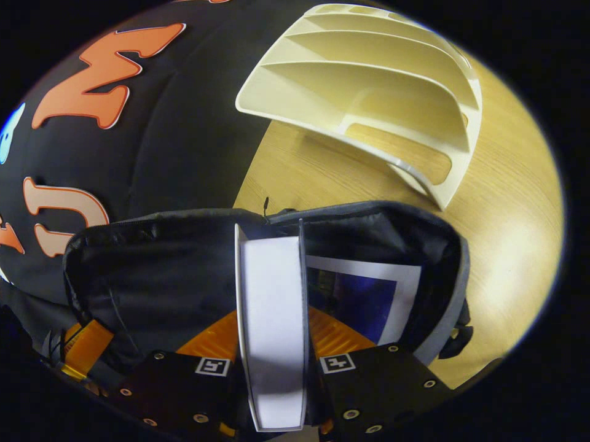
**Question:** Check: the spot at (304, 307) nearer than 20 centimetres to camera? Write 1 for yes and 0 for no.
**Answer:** 1

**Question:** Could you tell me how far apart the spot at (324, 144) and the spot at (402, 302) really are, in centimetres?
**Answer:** 34.6

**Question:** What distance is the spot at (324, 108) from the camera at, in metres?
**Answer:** 0.269

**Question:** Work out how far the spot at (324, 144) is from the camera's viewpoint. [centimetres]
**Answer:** 37.6

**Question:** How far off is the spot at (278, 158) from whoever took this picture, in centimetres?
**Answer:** 48.8

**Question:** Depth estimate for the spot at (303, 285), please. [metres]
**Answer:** 0.106

